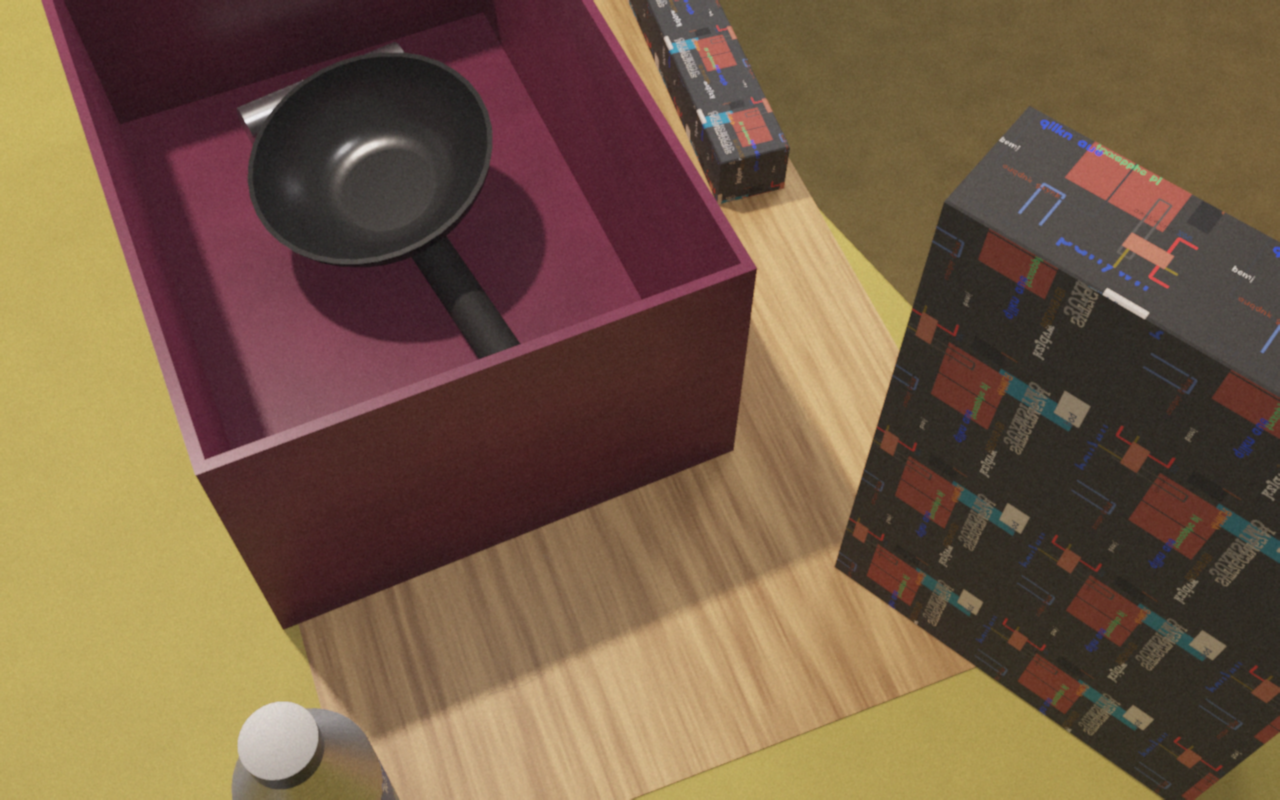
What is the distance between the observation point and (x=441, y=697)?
2.309 feet

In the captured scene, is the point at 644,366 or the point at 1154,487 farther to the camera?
the point at 644,366

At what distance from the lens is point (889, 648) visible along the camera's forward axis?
2.358 ft

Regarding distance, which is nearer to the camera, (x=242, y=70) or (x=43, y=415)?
(x=43, y=415)

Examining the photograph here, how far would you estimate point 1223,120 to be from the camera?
6.854 ft

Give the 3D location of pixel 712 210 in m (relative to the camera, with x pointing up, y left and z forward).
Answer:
(0.088, -0.034, 0.650)

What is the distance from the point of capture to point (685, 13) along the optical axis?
90.0 cm

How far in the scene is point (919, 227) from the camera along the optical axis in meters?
1.981

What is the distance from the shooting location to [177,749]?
2.265 feet

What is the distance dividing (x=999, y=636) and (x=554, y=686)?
0.727 feet

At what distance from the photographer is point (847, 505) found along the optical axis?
2.497 feet

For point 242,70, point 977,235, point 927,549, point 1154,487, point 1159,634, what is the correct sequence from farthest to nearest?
point 242,70 → point 927,549 → point 1159,634 → point 1154,487 → point 977,235

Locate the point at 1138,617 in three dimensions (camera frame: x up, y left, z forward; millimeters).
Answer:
(-91, -208, 582)

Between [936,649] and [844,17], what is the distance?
165.7 centimetres

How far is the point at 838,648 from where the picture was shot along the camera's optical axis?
2.357 ft

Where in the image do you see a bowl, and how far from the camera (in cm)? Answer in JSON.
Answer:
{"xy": [371, 160], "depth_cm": 84.0}

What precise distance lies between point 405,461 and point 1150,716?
0.358 meters

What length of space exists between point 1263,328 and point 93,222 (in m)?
0.681
